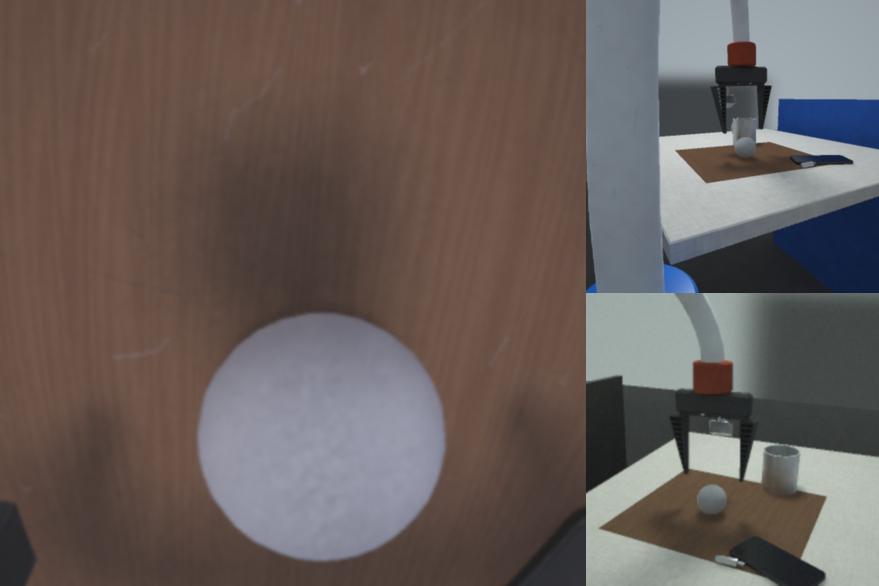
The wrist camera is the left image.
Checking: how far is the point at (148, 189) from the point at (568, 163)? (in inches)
4.3 in.
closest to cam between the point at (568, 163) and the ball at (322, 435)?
The ball at (322, 435).
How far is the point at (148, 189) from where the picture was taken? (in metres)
0.132 m.
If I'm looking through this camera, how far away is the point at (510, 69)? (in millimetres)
126 mm.
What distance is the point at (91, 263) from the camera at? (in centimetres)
13.7 cm.
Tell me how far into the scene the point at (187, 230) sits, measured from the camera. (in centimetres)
13.6 cm.
